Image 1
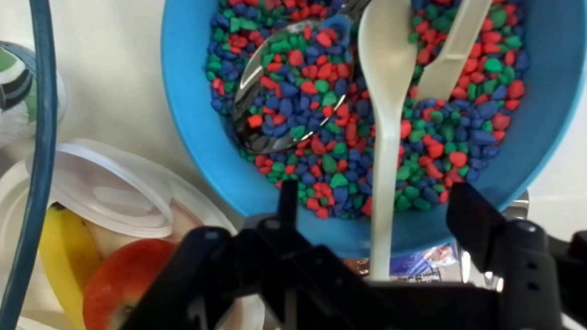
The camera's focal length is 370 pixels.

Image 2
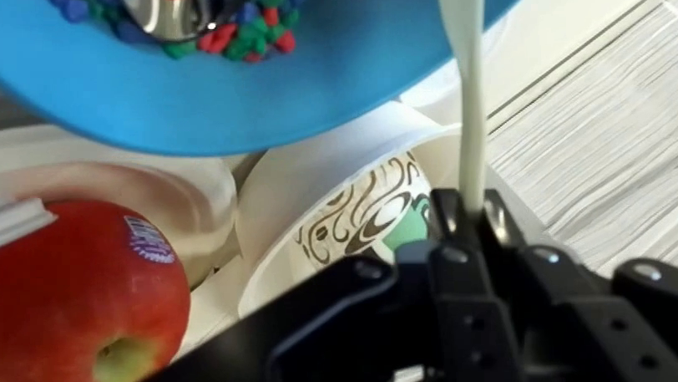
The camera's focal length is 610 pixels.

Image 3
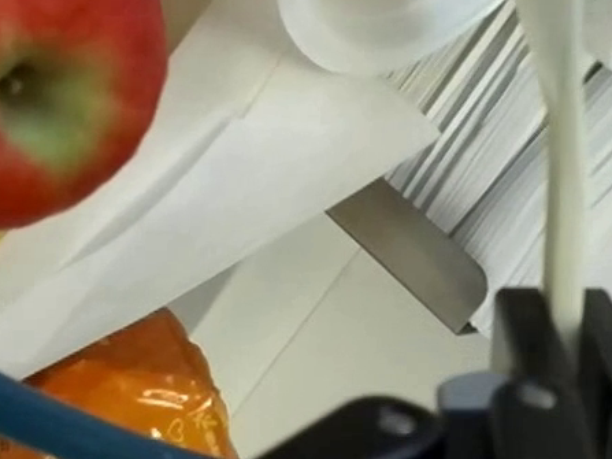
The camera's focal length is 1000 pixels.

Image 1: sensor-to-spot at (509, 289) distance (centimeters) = 8.5
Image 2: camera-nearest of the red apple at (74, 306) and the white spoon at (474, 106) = white spoon
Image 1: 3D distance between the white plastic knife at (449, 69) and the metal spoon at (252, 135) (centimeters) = 10.1
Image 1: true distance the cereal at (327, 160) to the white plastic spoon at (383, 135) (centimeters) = 3.3
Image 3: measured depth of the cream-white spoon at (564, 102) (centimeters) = 14.9
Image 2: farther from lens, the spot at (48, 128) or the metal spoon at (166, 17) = spot at (48, 128)
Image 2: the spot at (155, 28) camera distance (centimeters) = 13.5
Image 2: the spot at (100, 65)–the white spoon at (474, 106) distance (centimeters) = 8.6
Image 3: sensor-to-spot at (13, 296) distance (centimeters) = 26.4
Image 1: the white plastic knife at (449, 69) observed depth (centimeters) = 16.8
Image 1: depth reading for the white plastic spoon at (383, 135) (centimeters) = 16.8
